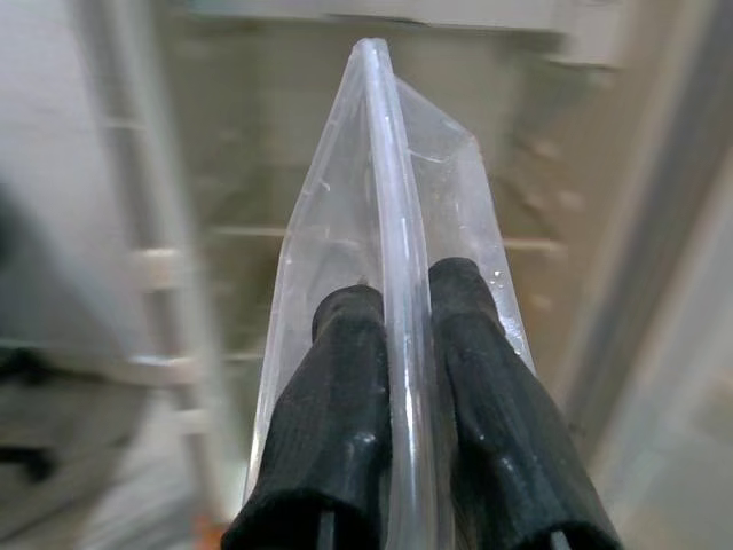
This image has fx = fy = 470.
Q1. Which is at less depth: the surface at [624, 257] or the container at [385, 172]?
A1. The container at [385, 172]

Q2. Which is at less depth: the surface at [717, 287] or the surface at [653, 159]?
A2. The surface at [717, 287]

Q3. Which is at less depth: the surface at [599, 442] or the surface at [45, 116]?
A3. The surface at [599, 442]

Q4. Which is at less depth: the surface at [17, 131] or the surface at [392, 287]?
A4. The surface at [392, 287]

